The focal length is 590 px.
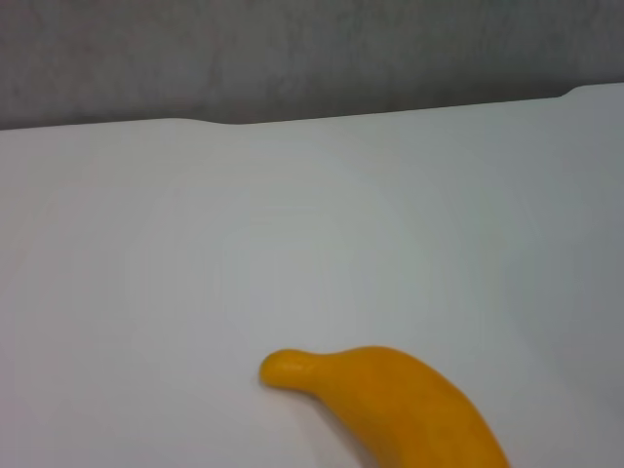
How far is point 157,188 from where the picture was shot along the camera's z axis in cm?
39.9

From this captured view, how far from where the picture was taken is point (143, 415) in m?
0.28

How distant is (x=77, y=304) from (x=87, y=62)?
172 mm

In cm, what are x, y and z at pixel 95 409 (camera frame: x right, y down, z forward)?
(-9.8, 8.1, 27.9)

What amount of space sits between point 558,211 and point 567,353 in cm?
13.4

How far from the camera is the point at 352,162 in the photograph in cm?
42.9

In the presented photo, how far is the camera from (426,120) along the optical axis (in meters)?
0.46

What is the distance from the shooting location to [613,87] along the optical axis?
0.51m

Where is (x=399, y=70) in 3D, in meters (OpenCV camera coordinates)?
(0.074, -0.131, 0.471)

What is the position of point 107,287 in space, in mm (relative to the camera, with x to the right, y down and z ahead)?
(-114, 29, 345)

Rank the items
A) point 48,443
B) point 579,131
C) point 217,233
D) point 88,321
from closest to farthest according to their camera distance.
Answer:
point 48,443 → point 88,321 → point 217,233 → point 579,131

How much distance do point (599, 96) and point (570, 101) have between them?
3.3cm

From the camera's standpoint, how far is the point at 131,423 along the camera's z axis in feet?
0.90

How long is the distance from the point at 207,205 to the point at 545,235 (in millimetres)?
227

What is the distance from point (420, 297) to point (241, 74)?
0.21 m

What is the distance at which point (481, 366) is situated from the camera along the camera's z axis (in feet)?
1.02

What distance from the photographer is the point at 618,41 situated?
0.52 metres

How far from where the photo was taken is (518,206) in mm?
421

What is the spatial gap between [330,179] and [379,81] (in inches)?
4.17

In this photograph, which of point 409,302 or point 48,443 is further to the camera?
point 409,302

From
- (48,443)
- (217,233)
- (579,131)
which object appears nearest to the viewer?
(48,443)

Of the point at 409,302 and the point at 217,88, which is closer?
the point at 409,302

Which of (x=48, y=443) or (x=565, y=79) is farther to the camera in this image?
(x=565, y=79)
